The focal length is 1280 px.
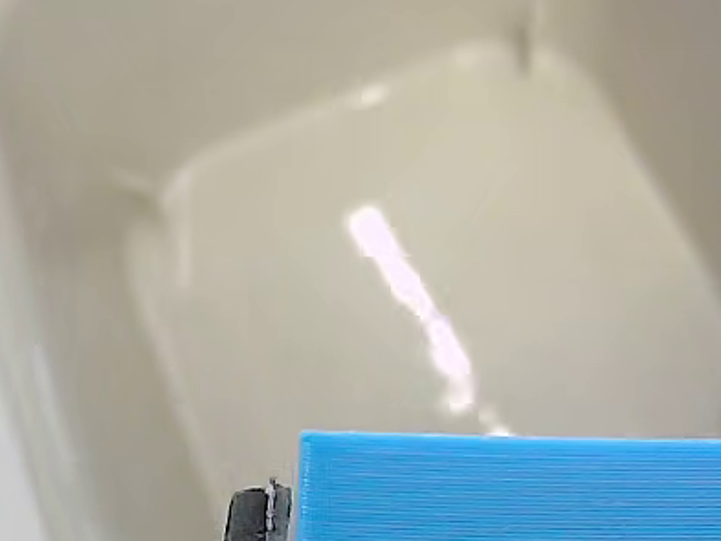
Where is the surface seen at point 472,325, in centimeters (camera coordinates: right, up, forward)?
(3.0, -1.5, 34.0)

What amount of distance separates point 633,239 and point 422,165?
6.4cm

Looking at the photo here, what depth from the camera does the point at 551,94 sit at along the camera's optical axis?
0.374 meters

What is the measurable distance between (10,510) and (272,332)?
0.290 feet

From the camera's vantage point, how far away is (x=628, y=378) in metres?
0.328

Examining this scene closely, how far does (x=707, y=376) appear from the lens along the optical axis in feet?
1.093

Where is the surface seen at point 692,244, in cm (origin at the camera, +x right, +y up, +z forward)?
(9.2, 0.8, 34.4)

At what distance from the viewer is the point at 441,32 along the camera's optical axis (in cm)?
37.2

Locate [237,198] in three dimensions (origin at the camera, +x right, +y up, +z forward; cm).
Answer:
(-3.6, 2.1, 36.5)

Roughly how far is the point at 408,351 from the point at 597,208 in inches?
2.74

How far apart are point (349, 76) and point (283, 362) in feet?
0.292

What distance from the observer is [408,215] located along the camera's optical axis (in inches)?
14.04

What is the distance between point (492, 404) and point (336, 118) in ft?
0.326

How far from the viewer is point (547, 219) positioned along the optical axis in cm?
35.5

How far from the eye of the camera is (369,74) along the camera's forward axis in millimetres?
373

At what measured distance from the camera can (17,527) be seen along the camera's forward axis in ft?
1.065

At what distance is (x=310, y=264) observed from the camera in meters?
0.354
